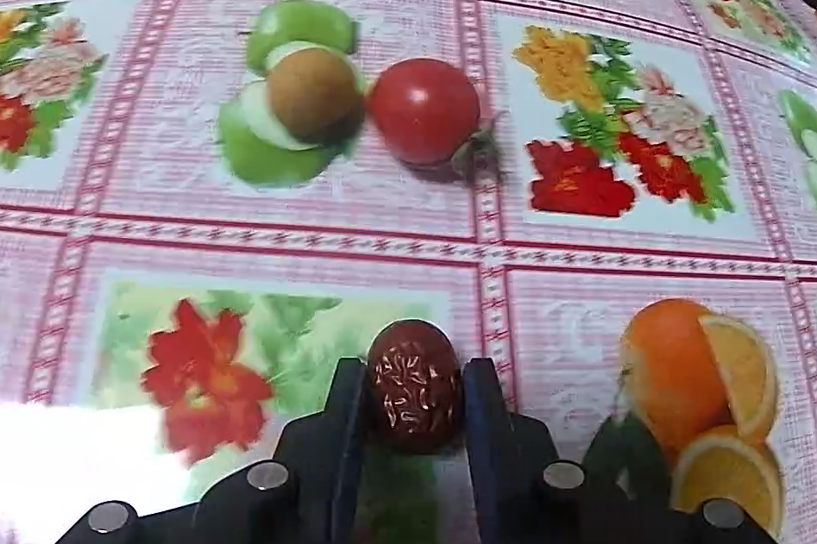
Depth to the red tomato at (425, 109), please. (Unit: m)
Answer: 0.143 metres
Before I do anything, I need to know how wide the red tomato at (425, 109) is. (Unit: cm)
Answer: 3.5 centimetres
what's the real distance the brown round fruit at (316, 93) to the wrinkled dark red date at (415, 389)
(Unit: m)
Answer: 0.088 metres
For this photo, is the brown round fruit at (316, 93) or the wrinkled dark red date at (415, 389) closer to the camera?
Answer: The wrinkled dark red date
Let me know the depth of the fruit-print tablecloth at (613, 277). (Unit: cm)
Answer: 15.4 centimetres
